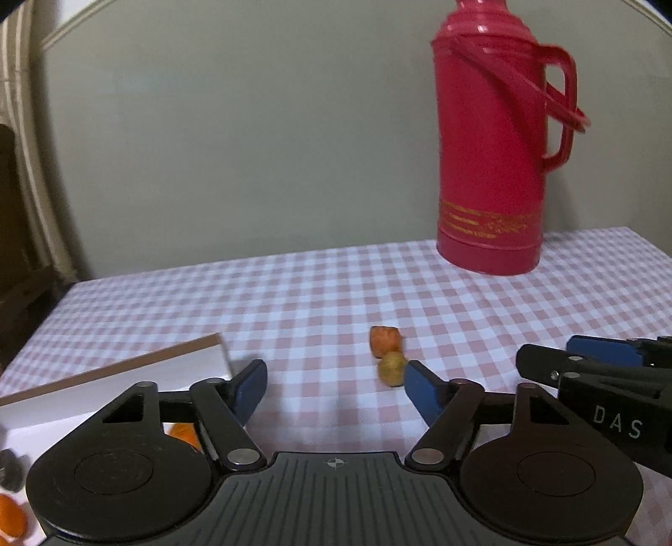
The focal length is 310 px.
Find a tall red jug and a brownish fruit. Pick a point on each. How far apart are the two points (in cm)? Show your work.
Tall red jug: pixel (495, 99), depth ≈ 25.1 cm
Brownish fruit: pixel (383, 338), depth ≈ 24.9 cm
Offset in the image plane ≈ 27.1 cm
Depth offset = 25.1 - 24.9 = 0.2 cm
Total distance = √(offset in the image plane² + depth offset²) = √(27.1² + 0.2²) = 27.1 cm
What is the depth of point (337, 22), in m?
0.32
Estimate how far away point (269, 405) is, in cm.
23.1
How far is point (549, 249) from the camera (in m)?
0.39
